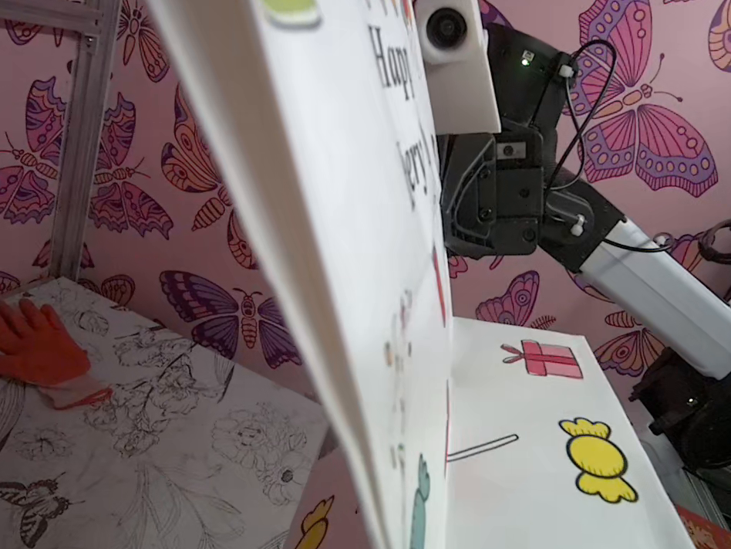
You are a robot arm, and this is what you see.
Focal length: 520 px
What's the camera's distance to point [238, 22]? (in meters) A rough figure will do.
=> 0.05 m, roughly.
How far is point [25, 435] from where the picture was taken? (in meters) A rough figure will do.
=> 0.63 m.
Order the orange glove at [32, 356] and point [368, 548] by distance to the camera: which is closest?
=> Point [368, 548], I think.
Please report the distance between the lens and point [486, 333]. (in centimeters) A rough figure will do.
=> About 24 cm.
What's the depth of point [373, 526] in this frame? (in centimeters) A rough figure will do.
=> Around 7 cm.
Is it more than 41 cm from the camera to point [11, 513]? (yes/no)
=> Yes
